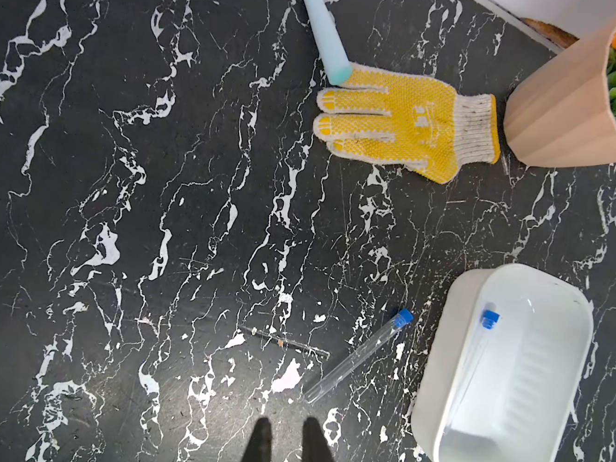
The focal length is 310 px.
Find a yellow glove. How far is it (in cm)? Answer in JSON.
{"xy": [402, 119], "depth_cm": 35.5}
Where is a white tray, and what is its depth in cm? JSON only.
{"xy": [494, 452], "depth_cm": 40.3}
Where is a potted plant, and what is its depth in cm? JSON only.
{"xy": [562, 127], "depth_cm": 32.1}
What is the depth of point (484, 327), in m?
0.40
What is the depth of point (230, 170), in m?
0.34
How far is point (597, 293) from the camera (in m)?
0.45
